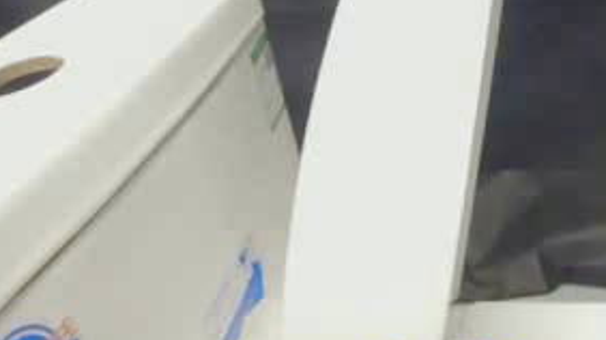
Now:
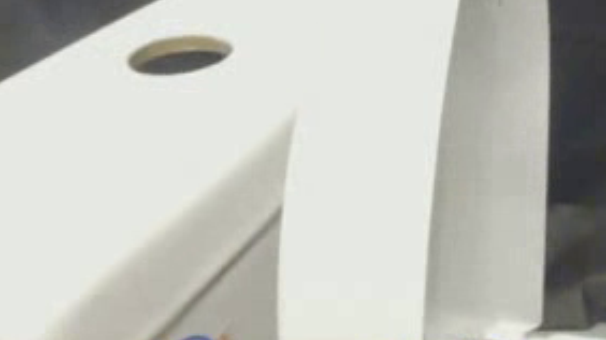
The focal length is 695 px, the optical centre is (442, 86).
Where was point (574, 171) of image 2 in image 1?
[508, 136]
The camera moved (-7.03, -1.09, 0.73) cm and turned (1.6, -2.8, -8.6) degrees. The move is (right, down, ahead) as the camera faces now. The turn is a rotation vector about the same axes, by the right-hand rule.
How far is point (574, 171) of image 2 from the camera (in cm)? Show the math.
Match in image 1: (508, 136)
Lens distortion: too large to triangulate
Estimated depth ≈ 103.4 cm
